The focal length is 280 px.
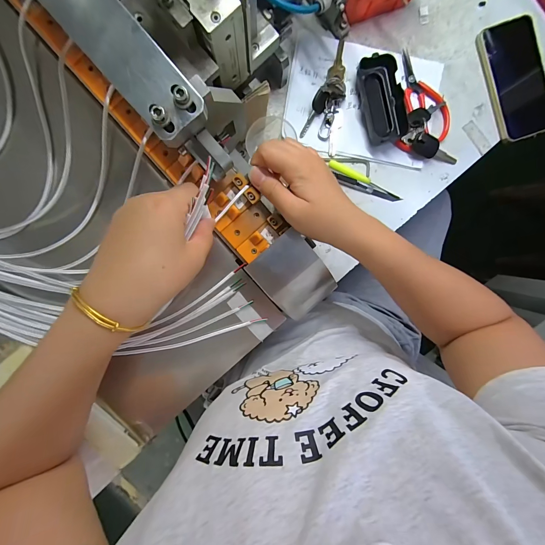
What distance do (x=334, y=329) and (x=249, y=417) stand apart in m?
0.18

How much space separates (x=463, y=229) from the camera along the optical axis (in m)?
1.40

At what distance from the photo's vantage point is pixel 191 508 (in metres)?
0.17

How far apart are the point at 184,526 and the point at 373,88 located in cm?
50.4

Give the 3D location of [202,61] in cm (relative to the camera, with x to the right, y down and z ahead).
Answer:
(-5.8, -17.5, 23.0)

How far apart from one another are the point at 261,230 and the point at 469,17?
45.1 centimetres

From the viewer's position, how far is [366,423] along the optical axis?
183 millimetres

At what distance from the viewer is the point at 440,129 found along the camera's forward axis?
1.325 feet

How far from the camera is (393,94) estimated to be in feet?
1.25

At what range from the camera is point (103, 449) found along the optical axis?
0.29 metres

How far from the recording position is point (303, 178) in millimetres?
243

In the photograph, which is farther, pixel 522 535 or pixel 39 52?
pixel 39 52

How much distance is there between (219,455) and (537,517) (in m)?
0.17

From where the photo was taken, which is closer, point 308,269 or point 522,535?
point 522,535

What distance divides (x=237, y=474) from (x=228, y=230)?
0.20m

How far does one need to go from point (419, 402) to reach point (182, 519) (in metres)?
0.17

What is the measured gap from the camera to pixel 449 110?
39.9 centimetres

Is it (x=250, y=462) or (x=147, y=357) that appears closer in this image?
(x=250, y=462)

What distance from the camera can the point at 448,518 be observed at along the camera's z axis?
5.41 inches

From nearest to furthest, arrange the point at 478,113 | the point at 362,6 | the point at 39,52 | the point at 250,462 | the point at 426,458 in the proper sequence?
the point at 426,458, the point at 250,462, the point at 39,52, the point at 362,6, the point at 478,113

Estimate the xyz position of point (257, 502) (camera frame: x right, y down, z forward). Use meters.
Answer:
(-0.009, 0.135, 0.162)

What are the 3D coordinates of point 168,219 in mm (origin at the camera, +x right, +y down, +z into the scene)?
(-76, -38, 201)

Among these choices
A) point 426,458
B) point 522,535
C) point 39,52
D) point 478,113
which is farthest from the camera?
point 478,113
